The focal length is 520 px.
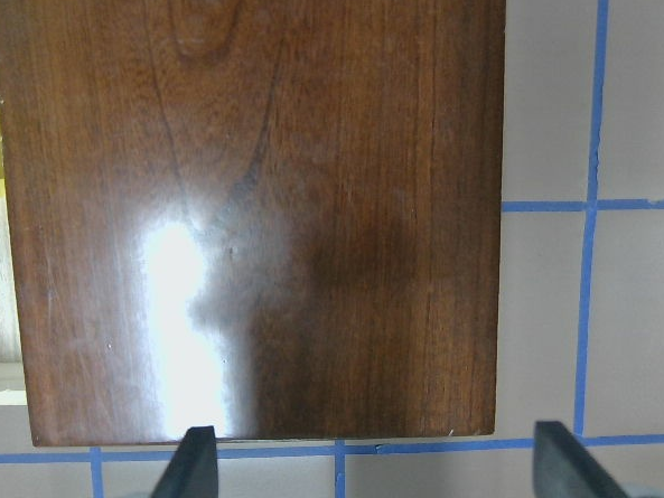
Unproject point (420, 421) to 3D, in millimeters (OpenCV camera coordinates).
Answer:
(50, 97, 291)

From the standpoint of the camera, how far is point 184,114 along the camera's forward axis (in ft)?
0.874

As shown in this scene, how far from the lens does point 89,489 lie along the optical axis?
0.516 m

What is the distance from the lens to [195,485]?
0.407 ft

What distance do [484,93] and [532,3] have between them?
267 millimetres

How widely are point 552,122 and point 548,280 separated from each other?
0.493 feet

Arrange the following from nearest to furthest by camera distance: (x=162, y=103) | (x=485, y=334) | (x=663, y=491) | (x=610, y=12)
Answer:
(x=162, y=103), (x=485, y=334), (x=610, y=12), (x=663, y=491)

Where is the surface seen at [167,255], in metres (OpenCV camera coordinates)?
(-0.087, 0.004, 0.275)

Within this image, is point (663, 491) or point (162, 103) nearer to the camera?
point (162, 103)

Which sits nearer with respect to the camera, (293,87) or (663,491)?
(293,87)

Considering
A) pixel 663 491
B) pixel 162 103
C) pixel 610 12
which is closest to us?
pixel 162 103

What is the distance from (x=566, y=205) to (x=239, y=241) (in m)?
0.353

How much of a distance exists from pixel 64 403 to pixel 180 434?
0.065m

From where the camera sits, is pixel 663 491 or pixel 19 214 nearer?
pixel 19 214

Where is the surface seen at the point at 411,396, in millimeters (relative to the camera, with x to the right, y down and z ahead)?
(44, 82, 289)

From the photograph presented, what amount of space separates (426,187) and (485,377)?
11.1 centimetres

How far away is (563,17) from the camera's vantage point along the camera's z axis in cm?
47.3

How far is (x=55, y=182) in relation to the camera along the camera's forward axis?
0.268 m

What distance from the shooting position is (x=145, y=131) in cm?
26.7

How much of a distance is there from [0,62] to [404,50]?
0.204 meters

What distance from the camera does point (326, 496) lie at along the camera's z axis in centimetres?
52.2

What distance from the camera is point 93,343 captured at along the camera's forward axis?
0.918ft

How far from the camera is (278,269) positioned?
0.278 metres
